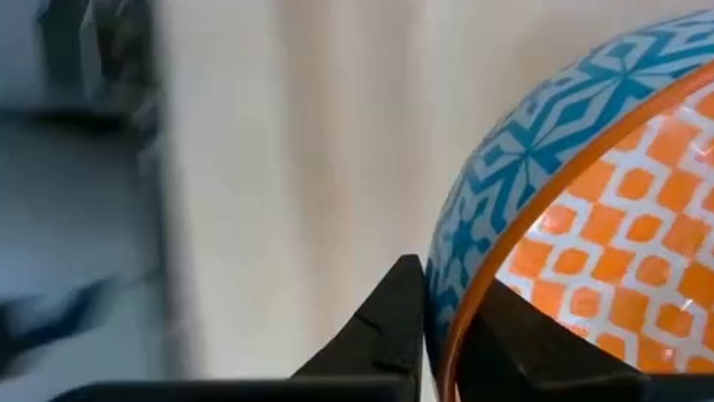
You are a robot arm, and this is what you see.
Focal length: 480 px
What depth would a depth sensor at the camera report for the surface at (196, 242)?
29cm.
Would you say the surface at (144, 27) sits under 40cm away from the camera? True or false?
True.
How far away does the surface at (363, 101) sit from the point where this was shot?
26cm.
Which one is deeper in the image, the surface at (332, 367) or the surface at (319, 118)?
The surface at (319, 118).
